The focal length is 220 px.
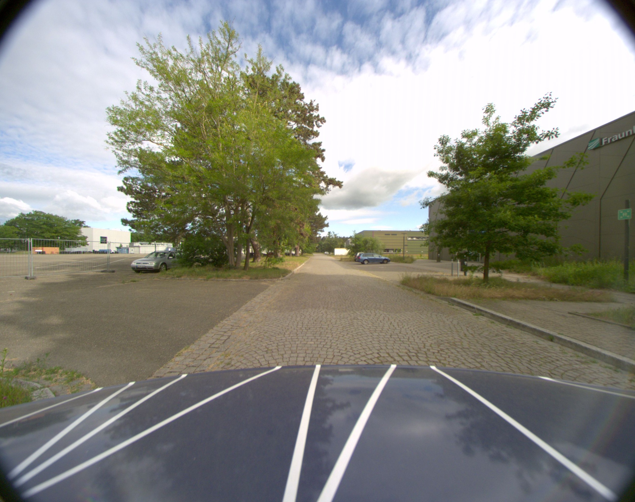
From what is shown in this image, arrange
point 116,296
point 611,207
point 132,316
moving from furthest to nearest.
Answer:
point 611,207 > point 116,296 > point 132,316

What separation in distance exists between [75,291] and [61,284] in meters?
2.44

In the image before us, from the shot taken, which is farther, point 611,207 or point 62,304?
point 611,207

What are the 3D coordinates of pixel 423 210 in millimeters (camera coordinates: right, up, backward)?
(4428, 1811, -9418)

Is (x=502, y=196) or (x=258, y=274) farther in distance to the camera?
(x=258, y=274)

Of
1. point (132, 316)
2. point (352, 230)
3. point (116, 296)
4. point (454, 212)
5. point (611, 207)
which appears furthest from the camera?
point (352, 230)

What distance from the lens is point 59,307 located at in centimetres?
629

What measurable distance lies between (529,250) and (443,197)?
3711 mm

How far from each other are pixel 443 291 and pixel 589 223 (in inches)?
666

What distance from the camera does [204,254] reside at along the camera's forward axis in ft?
44.0

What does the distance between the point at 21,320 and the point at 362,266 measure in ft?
78.3

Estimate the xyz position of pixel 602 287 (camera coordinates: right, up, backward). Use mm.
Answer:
(11721, -1385, -9225)

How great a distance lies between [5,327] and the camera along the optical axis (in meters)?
4.74

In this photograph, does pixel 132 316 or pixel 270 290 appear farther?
pixel 270 290

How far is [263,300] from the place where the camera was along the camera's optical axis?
25.7 ft

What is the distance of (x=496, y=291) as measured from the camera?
8536 mm

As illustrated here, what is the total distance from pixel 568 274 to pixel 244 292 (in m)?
15.5

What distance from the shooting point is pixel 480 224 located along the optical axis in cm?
846

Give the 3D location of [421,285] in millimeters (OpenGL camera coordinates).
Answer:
(4426, -1401, -9627)

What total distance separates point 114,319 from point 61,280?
10.3 meters

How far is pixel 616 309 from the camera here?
6318mm

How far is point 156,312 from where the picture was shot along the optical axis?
597cm

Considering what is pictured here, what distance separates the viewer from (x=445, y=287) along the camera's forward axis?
344 inches
